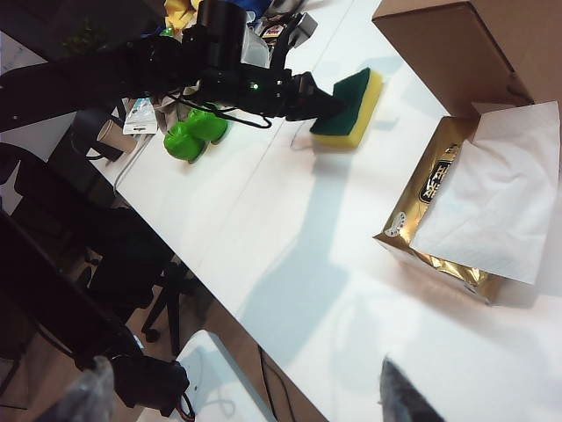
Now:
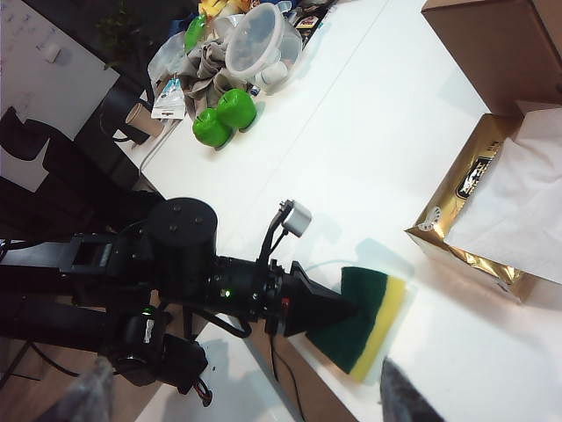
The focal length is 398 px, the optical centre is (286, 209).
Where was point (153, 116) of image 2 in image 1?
[125, 132]
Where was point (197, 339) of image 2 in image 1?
[180, 356]
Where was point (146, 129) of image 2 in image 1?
[118, 146]
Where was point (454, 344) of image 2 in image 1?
[428, 348]
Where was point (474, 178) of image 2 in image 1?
[435, 181]
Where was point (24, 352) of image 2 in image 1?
[9, 380]
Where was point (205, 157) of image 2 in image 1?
[178, 171]
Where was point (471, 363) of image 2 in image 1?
[446, 366]
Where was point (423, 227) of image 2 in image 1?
[390, 233]
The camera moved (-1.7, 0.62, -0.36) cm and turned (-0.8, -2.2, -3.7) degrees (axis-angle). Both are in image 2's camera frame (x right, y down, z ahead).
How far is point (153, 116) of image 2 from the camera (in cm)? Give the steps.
Same point in image 1: (125, 132)
Lens distortion: small
Without the rotation = (125, 132) rotated by (0.8, 2.2, 3.7) degrees = (147, 118)
Shift in x = 147 - 153 = -6 px, too small to triangulate
Depth by eye ≈ 127.6 cm
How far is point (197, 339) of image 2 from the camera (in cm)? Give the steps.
Same point in image 1: (180, 356)
Lens distortion: small
Without the rotation = (180, 356) rotated by (0.8, 2.2, 3.7) degrees = (188, 342)
Shift in x = 188 - 197 = -9 px, too small to triangulate
Depth by eye ≈ 61.1 cm
